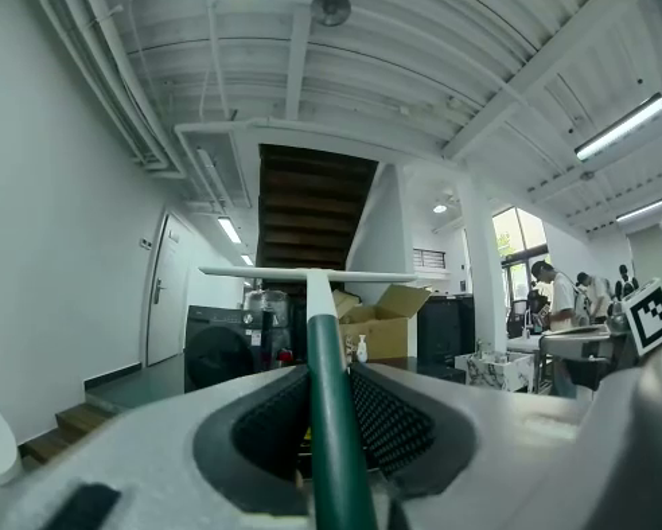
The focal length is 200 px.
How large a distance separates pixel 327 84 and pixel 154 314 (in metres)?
3.133

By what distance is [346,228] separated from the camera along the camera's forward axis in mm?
2662

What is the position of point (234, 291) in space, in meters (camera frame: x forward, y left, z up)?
(4.283, 2.172, -0.591)

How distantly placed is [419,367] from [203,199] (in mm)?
3232

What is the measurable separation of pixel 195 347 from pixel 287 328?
44.28 inches

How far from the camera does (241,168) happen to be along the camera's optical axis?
1992mm

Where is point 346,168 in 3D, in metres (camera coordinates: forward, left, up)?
(2.097, -0.173, 1.051)

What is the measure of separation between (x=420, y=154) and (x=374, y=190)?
2.515 ft

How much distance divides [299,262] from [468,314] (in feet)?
7.705

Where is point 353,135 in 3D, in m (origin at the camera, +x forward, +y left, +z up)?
(1.617, -0.201, 1.147)

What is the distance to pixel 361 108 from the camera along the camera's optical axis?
1552 millimetres

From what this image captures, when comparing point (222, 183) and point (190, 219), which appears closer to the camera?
point (222, 183)

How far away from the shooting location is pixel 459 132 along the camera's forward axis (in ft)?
5.511

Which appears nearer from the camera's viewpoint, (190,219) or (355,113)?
(355,113)

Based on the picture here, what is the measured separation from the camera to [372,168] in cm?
211.0

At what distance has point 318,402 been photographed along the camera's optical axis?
8.8cm

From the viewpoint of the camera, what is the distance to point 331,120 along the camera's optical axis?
5.396 ft

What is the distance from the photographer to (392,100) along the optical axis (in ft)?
4.774

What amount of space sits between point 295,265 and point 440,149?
2.457 metres

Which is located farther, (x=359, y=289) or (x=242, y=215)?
(x=242, y=215)

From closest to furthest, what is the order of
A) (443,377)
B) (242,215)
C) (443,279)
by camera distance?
(443,377) < (242,215) < (443,279)

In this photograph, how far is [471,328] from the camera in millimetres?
1833

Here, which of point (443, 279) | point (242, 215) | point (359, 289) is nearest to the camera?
point (359, 289)
